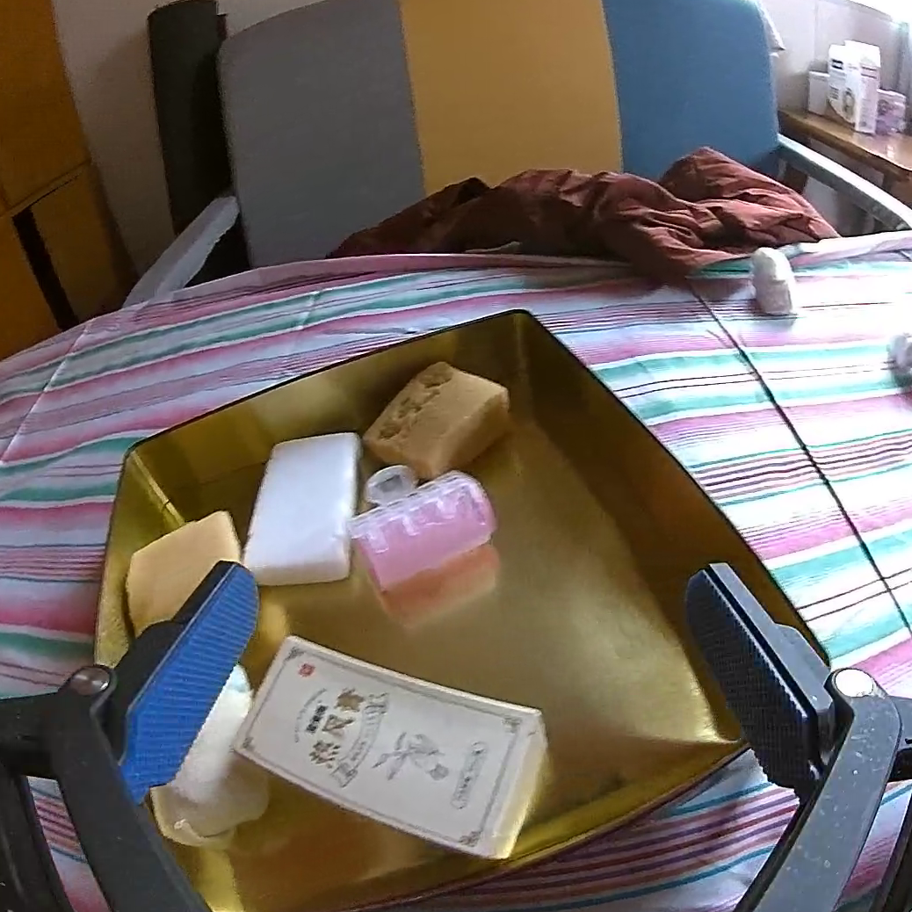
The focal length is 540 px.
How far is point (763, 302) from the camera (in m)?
0.408
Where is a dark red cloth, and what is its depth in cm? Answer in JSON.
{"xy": [612, 207], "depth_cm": 43.9}
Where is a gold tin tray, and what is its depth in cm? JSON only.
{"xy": [590, 542], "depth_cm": 26.5}
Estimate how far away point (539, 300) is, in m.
0.445
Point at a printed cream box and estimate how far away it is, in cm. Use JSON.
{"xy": [394, 743], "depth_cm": 14.6}
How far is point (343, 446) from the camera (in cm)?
31.1
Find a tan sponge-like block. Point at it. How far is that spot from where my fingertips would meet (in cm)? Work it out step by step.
Where the fingertips would meet: pixel (469, 551), depth ≈ 13.1 cm
Tan sponge-like block: pixel (437, 419), depth ≈ 29.8 cm
Ahead = object depth - fingertip depth = 29.8 - 13.1 = 16.7 cm
Right of the fingertips ≈ -1.8 cm
Down from the fingertips ≈ -3.0 cm
Straight-line distance = √(ahead² + right² + down²) = √(16.7² + (-1.8)² + (-3.0)²) = 17.1 cm
